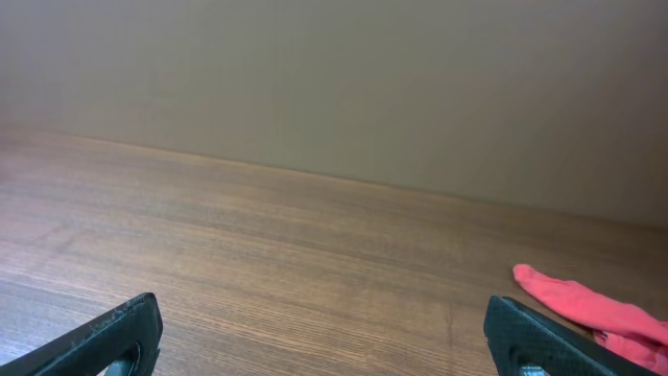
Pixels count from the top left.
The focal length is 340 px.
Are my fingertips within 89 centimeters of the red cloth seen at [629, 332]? yes
